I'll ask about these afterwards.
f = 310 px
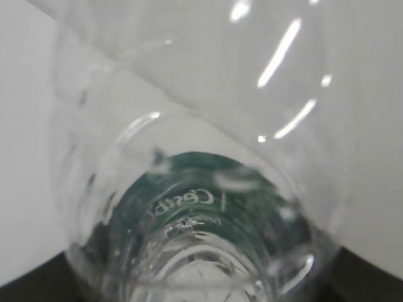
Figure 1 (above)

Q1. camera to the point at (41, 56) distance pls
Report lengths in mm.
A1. 452

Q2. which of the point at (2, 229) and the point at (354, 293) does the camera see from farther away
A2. point at (2, 229)

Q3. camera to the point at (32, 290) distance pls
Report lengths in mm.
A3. 62

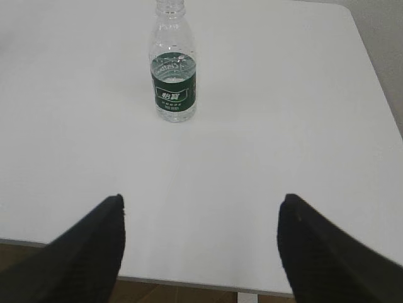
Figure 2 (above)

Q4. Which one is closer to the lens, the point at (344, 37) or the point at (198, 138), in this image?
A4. point at (198, 138)

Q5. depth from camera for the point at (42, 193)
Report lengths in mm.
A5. 372

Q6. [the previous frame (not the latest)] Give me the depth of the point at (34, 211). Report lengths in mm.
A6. 306

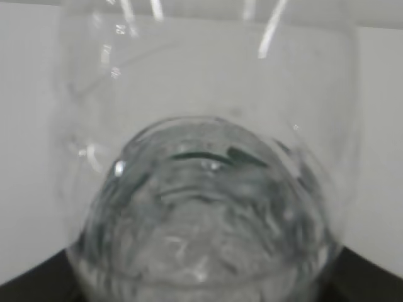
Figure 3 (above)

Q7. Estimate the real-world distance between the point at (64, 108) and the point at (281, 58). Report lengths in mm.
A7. 211

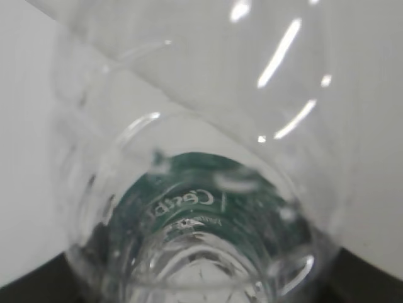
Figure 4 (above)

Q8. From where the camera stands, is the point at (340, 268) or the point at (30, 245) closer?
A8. point at (340, 268)

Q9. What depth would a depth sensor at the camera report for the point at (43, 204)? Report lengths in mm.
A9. 315

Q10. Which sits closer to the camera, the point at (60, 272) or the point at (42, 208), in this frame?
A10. point at (60, 272)

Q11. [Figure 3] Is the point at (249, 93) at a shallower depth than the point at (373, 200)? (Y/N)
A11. N

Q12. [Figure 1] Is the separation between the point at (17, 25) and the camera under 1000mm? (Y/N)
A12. Y

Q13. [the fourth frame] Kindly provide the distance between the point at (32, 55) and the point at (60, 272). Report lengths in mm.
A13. 455

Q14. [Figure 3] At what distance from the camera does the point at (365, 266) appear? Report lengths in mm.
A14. 71

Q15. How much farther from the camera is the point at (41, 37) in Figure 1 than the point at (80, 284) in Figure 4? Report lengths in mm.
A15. 411

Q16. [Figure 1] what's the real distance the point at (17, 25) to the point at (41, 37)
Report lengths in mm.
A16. 36

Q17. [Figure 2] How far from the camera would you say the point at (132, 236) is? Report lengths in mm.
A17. 347

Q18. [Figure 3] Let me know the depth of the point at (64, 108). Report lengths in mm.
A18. 250

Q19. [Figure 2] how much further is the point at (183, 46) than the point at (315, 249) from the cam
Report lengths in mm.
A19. 283

